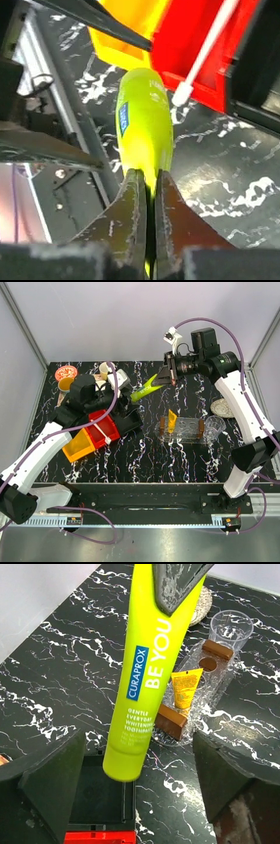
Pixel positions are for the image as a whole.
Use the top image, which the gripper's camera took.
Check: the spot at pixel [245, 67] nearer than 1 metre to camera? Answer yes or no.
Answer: yes
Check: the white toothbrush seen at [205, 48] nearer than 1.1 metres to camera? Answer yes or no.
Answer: yes
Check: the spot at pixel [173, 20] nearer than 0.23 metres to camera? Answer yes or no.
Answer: no
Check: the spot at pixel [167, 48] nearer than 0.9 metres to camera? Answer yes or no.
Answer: yes
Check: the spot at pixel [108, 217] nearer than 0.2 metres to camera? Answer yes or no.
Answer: yes
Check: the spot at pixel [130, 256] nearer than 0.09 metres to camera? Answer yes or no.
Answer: yes
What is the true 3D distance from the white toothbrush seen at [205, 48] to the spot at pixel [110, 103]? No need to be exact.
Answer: Close to 0.20 metres.
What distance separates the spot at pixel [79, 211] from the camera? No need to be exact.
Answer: Approximately 0.63 metres.
